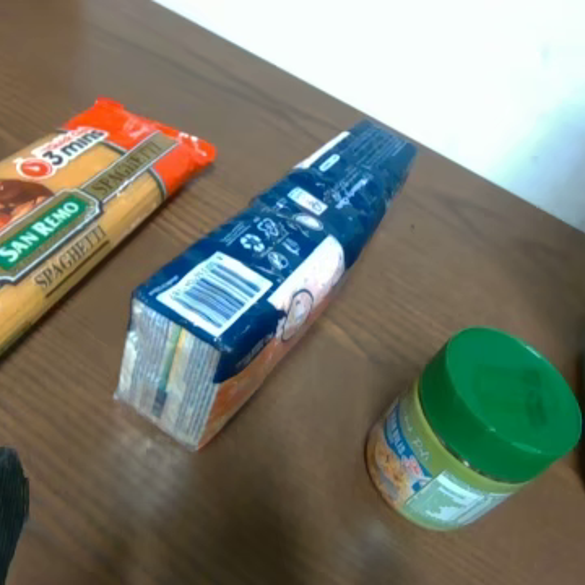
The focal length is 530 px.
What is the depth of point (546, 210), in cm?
57.3
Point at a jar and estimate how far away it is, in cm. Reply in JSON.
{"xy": [480, 431], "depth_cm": 21.1}
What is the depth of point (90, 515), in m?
0.22
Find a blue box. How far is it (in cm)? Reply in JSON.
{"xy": [259, 285], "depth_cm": 23.5}
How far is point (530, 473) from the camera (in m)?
0.22
